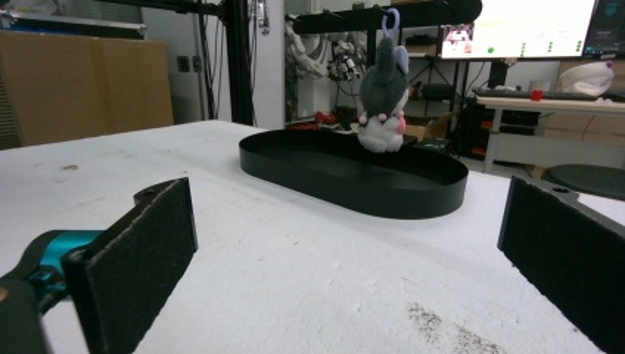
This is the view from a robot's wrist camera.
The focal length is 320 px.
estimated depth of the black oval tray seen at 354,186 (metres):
0.30
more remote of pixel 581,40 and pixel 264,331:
pixel 581,40
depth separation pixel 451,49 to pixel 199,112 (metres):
0.63
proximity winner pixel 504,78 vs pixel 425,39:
pixel 504,78
